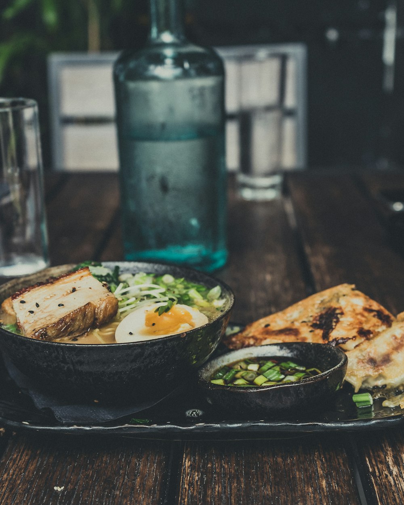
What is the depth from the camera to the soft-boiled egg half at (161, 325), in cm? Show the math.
Opposite edges: (115, 336), (207, 317)
Actual size across the line of sight ≈ 5.8 cm
Size in pixels = √((207 − 115)² + (336 − 317)²) = 94 px
Focal length ≈ 1050 px
Depth = focal length × actual size / size in pixels = 1050 × 5.8 / 94 = 64.8 cm
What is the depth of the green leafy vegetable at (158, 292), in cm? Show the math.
Opposite edges: (74, 269), (221, 294)
Actual size across the line of sight ≈ 9.9 cm
Size in pixels = √((221 − 74)² + (294 − 269)²) = 149 px
Depth = focal length × actual size / size in pixels = 1050 × 9.9 / 149 = 69.8 cm
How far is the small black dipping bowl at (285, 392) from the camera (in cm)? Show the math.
Opposite edges: (197, 386), (346, 371)
Actual size across the line of sight ≈ 8.6 cm
Size in pixels = √((346 − 197)² + (386 − 371)²) = 150 px
Depth = focal length × actual size / size in pixels = 1050 × 8.6 / 150 = 60.2 cm
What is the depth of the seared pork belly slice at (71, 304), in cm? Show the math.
Opposite edges: (19, 329), (113, 294)
Actual size across the line of sight ≈ 6.1 cm
Size in pixels = √((113 − 19)² + (329 − 294)²) = 100 px
Depth = focal length × actual size / size in pixels = 1050 × 6.1 / 100 = 64.0 cm
